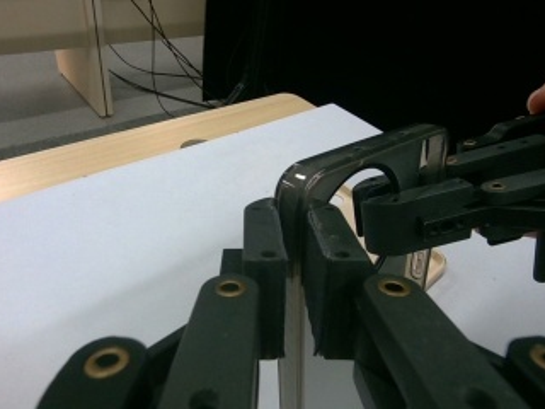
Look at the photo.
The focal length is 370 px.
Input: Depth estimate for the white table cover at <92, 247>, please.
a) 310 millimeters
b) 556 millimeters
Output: a) 310 millimeters
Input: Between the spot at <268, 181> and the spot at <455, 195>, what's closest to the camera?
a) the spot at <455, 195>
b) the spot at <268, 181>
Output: a) the spot at <455, 195>
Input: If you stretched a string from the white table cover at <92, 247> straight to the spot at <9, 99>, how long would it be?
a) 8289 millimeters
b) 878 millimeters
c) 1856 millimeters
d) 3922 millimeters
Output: c) 1856 millimeters
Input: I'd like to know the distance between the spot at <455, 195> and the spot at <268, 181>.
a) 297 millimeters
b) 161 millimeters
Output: a) 297 millimeters
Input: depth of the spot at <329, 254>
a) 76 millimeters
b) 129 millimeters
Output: a) 76 millimeters
